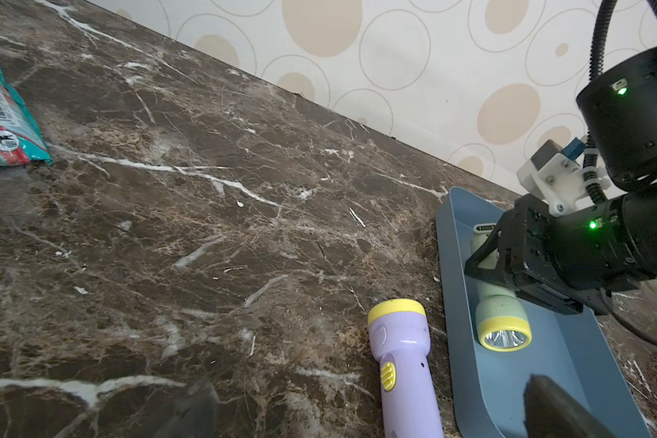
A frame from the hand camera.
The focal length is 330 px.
**So is the pale green flashlight at pixel (499, 318) left of the fingers, or right of them? Reply in plain English.**
To center on the pale green flashlight at pixel (499, 318), the arm must translate right.

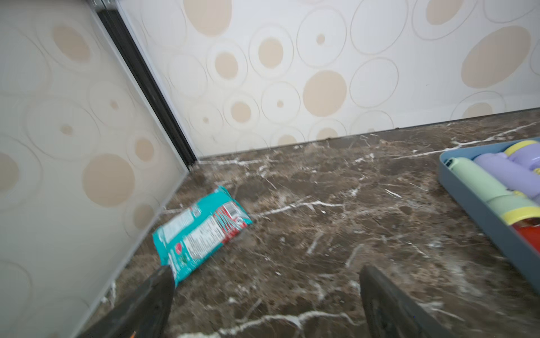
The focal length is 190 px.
**So is the teal packet left of the fingers, or right of them? Reply in plain English.**
To center on the teal packet, the arm must translate left.

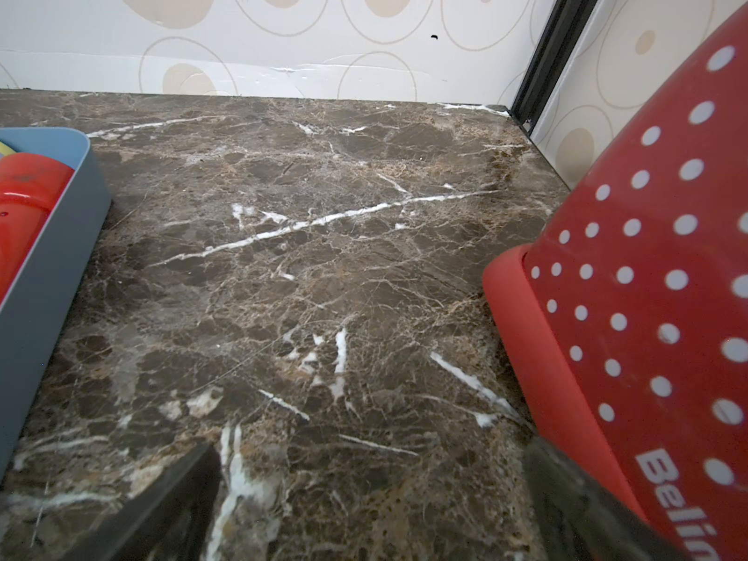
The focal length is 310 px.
**So is the red dotted toaster at pixel (677, 291) left of the fingers, or right of them? Reply in plain English.**
To center on the red dotted toaster at pixel (677, 291), the arm must translate right.

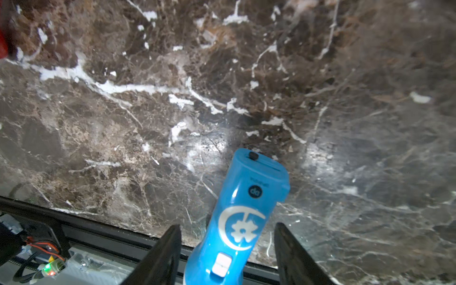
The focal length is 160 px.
**So is the blue flashlight at pixel (247, 209) left of the fingers, or right of them? Reply in plain English.**
To center on the blue flashlight at pixel (247, 209), the arm must translate right.

